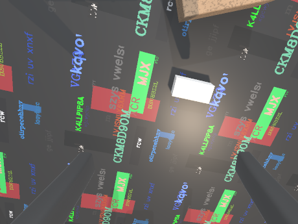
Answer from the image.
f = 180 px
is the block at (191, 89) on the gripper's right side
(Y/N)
Y
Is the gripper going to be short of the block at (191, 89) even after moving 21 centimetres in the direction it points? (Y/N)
N
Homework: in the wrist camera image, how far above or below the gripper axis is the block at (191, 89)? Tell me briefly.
Approximately 2.6 centimetres up.
